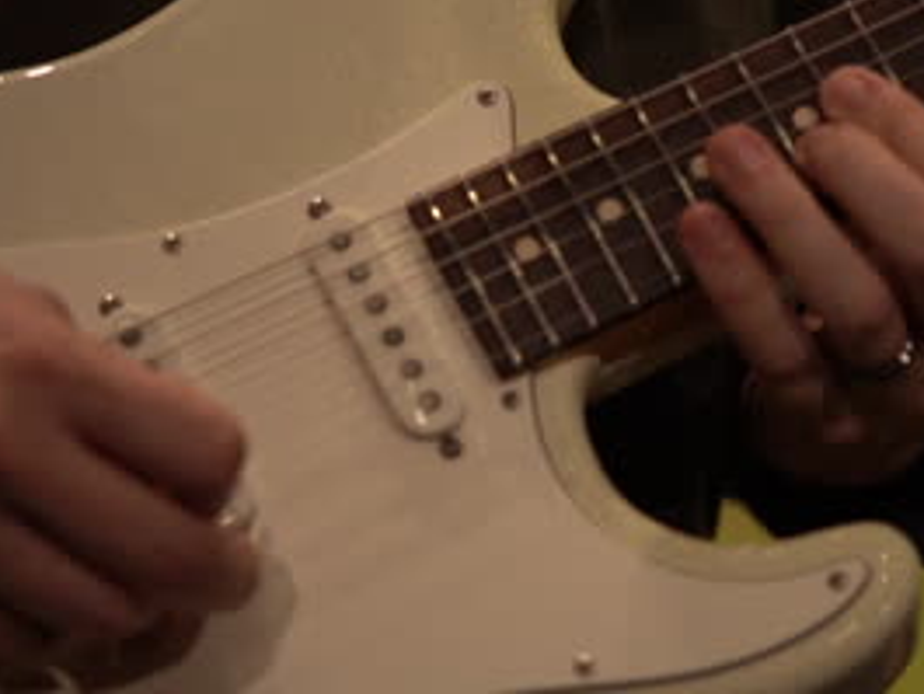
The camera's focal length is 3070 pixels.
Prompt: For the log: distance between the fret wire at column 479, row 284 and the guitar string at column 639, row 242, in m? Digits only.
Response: 0.05

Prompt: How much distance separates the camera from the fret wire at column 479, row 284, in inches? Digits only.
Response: 34

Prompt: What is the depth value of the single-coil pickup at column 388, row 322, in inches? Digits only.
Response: 34

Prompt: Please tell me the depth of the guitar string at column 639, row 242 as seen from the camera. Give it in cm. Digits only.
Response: 87

